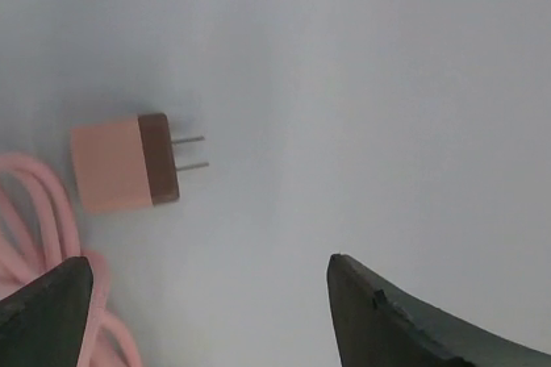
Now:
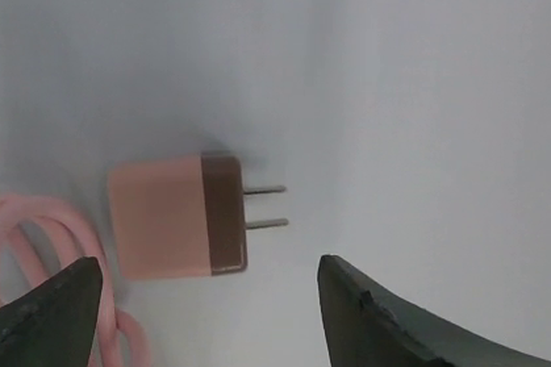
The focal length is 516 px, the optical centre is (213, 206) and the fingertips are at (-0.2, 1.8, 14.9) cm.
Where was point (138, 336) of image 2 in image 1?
[101, 264]
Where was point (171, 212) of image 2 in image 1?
[118, 160]
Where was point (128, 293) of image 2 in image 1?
[91, 230]
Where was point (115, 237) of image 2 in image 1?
[77, 178]
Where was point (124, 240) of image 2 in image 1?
[84, 178]
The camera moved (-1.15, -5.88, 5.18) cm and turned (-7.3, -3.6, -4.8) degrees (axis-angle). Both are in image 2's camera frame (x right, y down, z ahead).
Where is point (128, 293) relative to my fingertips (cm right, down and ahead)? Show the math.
Match in image 1: (91, 230)
Lens distortion: small
Corrected for the turn = (91, 230) rotated by (7.3, 3.6, 4.8) degrees = (126, 155)
Parallax in y = 155 - 293 = -138 px
Pixels from centre = 155 - 206 = -51 px
Depth = (focal length * move down - pixels from centre * move ahead) / parallax = (516 * (-5.88) - (-51) * 5.18) / (-138) = (-3034.08 - (-264.18)) / (-138) = -2769.9 / (-138) = 20.1 cm
Right of the camera = (x - centre x) * depth / focal length = (128 - 213) * 20.1 / 516 = -3.3 cm
Down from the camera = (y - centre y) * depth / focal length = (293 - 206) * 20.1 / 516 = 3.4 cm
From the fingertips = (right, down, depth) - fingertips = (-3.3, 3.4, 20.1) - (-0.2, 1.8, 14.9) = (-3.1, 1.6, 5.2) cm
Between the fingers? no
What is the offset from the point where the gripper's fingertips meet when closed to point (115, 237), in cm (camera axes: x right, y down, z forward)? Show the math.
Match in image 1: (77, 178)
Lens distortion: small
Corrected for the turn = (77, 178) rotated by (7.3, 3.6, 4.8) degrees = (115, 102)
Parallax in y = 102 - 237 = -135 px
Pixels from centre = 102 - 206 = -104 px
Depth = (focal length * move down - pixels from centre * move ahead) / parallax = (516 * (-5.88) - (-104) * 5.18) / (-135) = (-3034.08 - (-538.72)) / (-135) = -2495.36 / (-135) = 18.5 cm
Right of the camera = (x - centre x) * depth / focal length = (115 - 213) * 18.5 / 516 = -3.5 cm
Down from the camera = (y - centre y) * depth / focal length = (237 - 206) * 18.5 / 516 = 1.1 cm
From the fingertips = (right, down, depth) - fingertips = (-3.5, 1.1, 18.5) - (-0.2, 1.8, 14.9) = (-3.3, -0.7, 3.6) cm
Between the fingers? no
